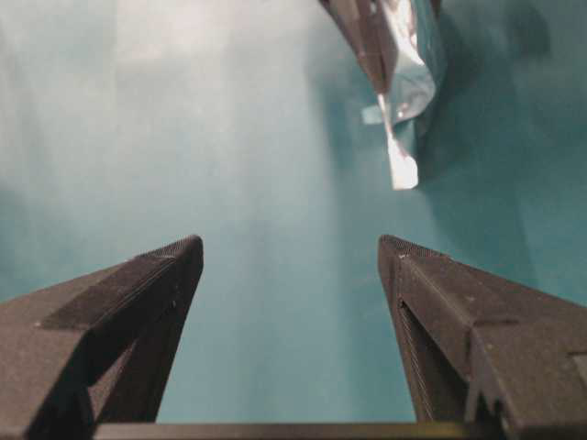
| the spot at pixel (192, 54) depth estimate | 0.260 meters |
| the spot at pixel (307, 375) depth estimate | 0.214 meters |
| the spot at pixel (544, 76) depth estimate | 0.215 meters |
| the spot at pixel (299, 158) depth estimate | 0.235 meters |
| the spot at pixel (168, 38) depth estimate | 0.265 meters |
| the spot at pixel (538, 203) depth estimate | 0.206 meters |
| the spot at pixel (306, 226) camera range | 0.226 meters |
